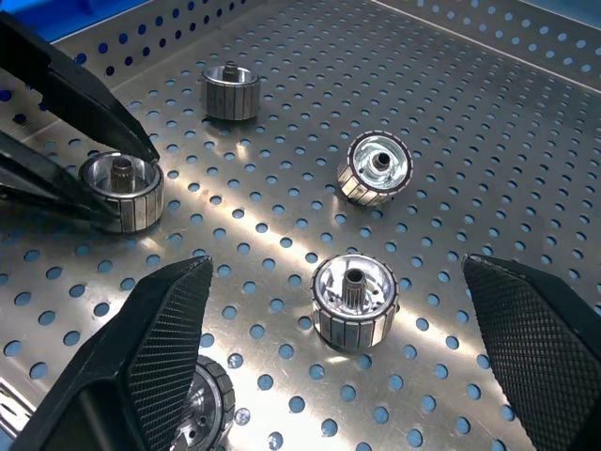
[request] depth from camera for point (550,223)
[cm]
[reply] around 24.7 cm
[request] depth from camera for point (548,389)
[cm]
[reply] around 6.8 cm
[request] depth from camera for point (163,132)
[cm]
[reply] around 24.4 cm
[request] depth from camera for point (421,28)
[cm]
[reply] around 37.8 cm
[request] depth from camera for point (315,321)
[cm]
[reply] around 17.7 cm
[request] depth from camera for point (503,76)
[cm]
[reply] around 35.0 cm
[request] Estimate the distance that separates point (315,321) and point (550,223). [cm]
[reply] around 18.4 cm
